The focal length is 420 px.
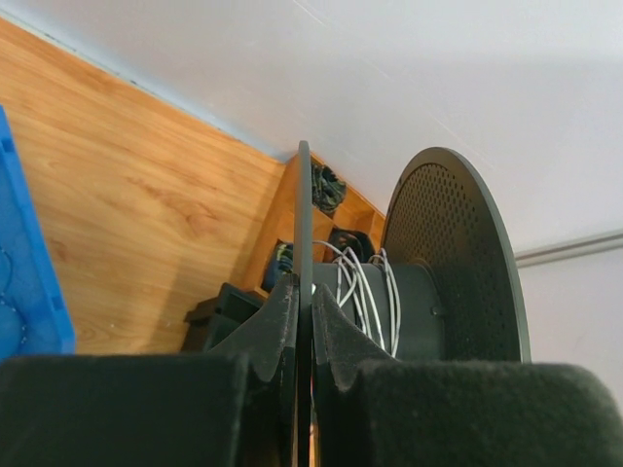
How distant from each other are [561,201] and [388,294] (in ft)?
2.36

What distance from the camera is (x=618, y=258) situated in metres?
0.83

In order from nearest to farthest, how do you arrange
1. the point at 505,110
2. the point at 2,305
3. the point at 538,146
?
the point at 2,305 → the point at 505,110 → the point at 538,146

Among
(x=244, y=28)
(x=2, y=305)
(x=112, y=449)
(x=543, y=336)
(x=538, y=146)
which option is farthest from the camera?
(x=543, y=336)

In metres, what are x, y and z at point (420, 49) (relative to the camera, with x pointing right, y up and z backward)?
(0.125, 0.214, -0.487)

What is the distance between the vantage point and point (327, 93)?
1.852ft

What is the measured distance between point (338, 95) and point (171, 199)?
261 millimetres

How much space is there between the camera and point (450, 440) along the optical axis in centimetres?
3.0

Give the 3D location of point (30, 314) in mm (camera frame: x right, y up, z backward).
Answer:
(-263, -76, -386)

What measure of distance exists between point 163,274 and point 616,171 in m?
0.70

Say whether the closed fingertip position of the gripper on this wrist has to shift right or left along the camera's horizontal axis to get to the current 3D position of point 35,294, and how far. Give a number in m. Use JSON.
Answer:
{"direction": "left", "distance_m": 0.233}

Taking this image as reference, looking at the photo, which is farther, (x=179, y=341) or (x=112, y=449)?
(x=179, y=341)

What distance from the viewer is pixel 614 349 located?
787 mm

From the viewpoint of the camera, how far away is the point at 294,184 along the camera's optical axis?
2.101 ft

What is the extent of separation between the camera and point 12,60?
463mm

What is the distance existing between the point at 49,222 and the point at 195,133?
234mm

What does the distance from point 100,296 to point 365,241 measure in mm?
387

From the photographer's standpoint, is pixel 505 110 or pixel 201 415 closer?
pixel 201 415

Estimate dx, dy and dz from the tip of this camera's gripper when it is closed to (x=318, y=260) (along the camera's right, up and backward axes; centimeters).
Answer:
(1.3, -2.0, -49.0)

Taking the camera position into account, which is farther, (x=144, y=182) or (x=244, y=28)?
(x=144, y=182)

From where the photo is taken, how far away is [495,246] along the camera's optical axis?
144 mm

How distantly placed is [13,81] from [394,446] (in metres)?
0.57

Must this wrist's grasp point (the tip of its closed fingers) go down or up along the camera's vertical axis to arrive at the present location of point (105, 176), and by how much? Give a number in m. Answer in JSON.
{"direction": "up", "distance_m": 0.088}

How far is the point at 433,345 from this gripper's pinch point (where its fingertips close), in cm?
6.4

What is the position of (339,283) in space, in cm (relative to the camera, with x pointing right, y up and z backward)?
(1.2, -2.2, -18.2)

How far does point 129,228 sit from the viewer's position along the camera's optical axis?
0.50m

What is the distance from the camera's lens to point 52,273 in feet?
1.10
